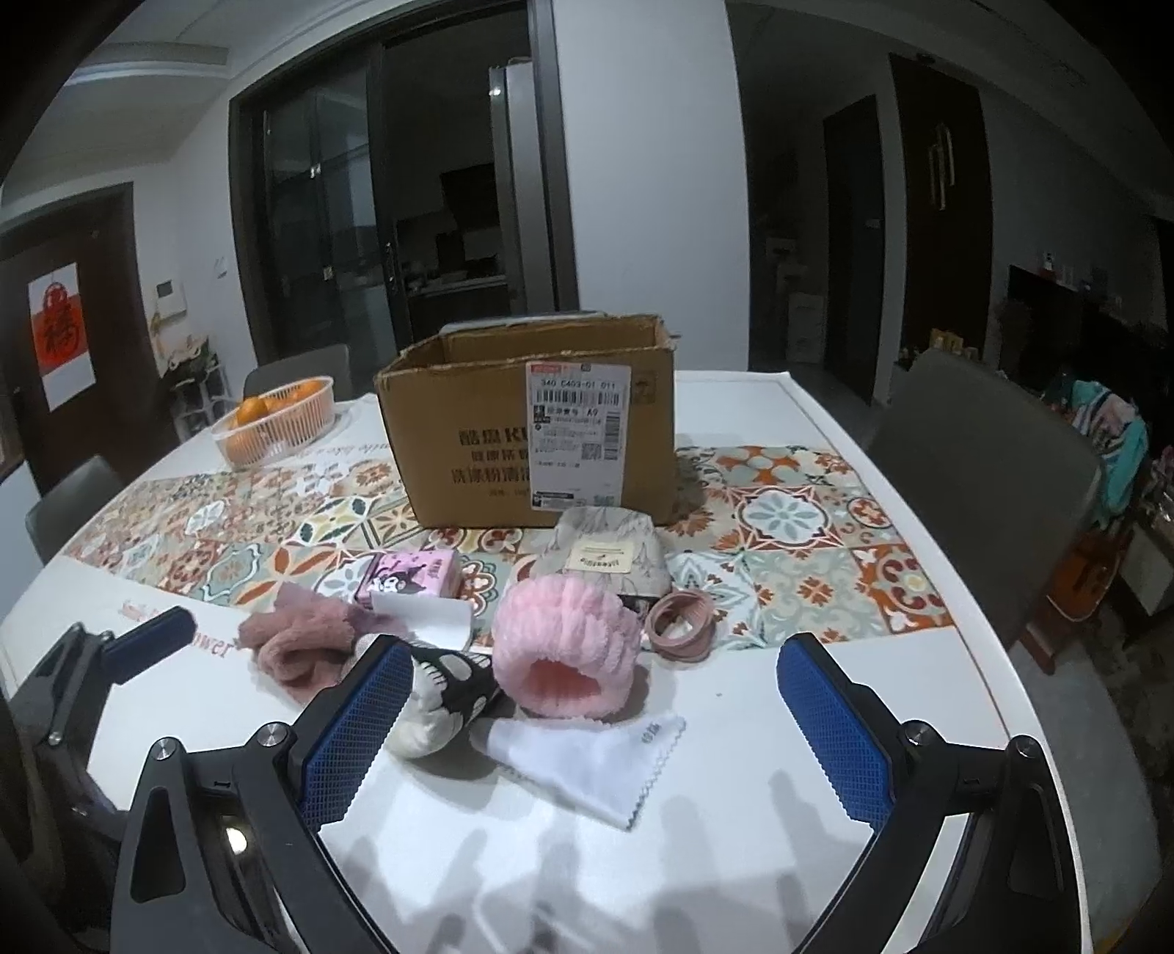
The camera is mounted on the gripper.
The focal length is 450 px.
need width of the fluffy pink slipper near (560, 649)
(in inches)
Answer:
approx. 3 inches
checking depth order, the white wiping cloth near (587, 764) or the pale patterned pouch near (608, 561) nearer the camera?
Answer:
the white wiping cloth
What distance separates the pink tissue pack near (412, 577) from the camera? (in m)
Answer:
approx. 0.30 metres
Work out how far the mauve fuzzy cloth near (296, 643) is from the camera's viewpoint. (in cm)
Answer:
approx. 23 centimetres
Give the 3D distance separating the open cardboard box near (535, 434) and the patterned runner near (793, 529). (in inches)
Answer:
approx. 9 inches
